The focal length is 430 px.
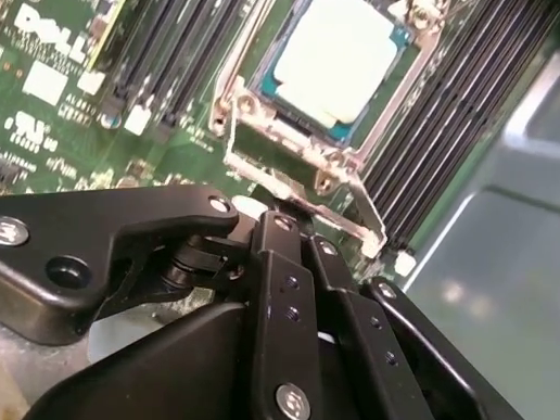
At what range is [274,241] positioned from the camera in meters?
0.110

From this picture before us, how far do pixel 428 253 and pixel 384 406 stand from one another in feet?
0.505

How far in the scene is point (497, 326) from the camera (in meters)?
0.165

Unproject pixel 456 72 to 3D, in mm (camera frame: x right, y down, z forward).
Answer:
(80, -63, 198)

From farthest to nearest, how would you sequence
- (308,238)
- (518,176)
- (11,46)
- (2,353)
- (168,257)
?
(518,176) > (11,46) > (308,238) > (168,257) > (2,353)

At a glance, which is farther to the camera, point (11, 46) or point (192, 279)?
point (11, 46)

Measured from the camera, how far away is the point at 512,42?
20.0 cm

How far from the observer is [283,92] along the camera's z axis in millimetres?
178

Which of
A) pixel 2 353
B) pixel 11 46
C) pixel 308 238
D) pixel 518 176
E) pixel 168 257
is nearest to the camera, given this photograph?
pixel 2 353

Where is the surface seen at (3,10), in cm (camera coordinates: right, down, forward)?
(-10.2, -7.4, 15.4)

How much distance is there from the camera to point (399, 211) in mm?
209

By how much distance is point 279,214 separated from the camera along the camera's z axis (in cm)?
12.8

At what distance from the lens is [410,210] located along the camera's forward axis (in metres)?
0.210

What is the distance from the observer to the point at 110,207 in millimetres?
86

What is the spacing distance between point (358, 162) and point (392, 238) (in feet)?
0.127

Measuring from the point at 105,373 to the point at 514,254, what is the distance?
165mm

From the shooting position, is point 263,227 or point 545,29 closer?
point 263,227

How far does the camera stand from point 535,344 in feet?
0.488

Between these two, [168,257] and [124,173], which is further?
[124,173]

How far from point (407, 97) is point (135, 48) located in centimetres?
11.9

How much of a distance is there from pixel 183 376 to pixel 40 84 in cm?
14.5

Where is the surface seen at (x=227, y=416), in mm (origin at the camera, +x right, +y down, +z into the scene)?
(-8, 31, 64)

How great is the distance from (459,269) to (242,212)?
0.117 metres
